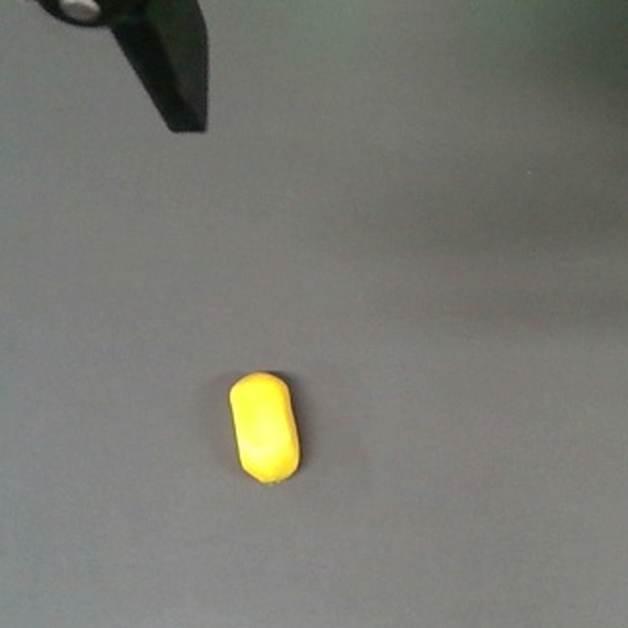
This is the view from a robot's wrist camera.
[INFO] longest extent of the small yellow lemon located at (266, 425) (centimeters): 8
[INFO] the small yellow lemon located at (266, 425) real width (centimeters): 5
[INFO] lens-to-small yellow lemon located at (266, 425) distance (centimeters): 54
